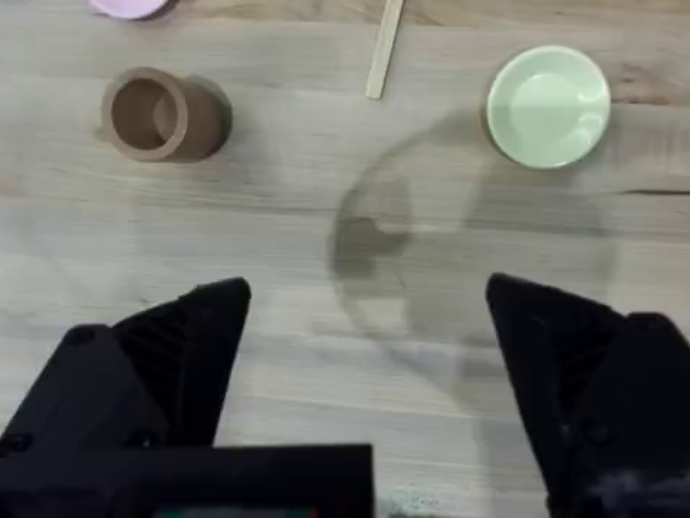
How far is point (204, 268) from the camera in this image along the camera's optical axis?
406mm

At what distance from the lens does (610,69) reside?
0.343m

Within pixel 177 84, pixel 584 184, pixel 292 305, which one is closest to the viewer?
pixel 177 84

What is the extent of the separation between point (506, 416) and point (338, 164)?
22.7cm

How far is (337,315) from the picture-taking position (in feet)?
1.308

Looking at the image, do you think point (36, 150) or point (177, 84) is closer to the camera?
point (177, 84)

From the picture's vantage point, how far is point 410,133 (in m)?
0.368

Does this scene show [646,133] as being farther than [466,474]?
No

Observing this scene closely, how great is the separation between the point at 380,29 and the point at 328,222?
0.138 m

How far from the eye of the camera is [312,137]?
1.238ft

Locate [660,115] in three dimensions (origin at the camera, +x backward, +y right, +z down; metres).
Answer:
(-0.344, 0.212, -0.096)

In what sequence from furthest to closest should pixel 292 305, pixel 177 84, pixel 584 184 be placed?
pixel 292 305 → pixel 584 184 → pixel 177 84

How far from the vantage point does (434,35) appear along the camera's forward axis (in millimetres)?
354

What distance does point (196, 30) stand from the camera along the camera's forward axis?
375 millimetres

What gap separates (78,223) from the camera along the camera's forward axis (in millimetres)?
413

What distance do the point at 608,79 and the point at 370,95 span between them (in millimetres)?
160

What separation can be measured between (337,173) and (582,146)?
0.168 meters

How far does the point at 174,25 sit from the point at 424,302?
0.882 feet

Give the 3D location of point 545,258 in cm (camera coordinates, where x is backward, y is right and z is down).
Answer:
(-37.0, 14.3, -0.1)

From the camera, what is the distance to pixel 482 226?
14.66 inches

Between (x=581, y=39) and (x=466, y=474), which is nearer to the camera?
(x=581, y=39)

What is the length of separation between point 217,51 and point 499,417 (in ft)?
1.116

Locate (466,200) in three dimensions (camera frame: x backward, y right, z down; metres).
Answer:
(-0.371, 0.087, -0.042)
